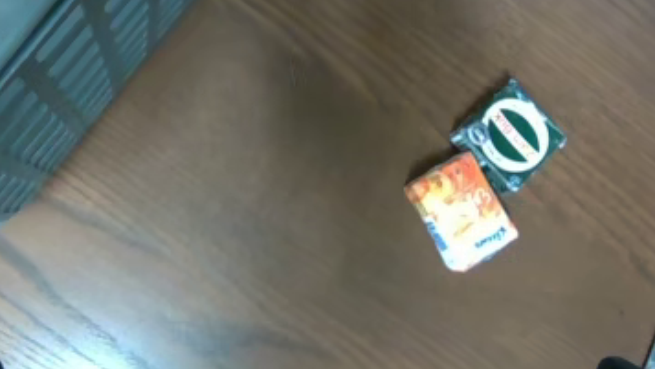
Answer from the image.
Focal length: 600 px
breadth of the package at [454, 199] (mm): 53
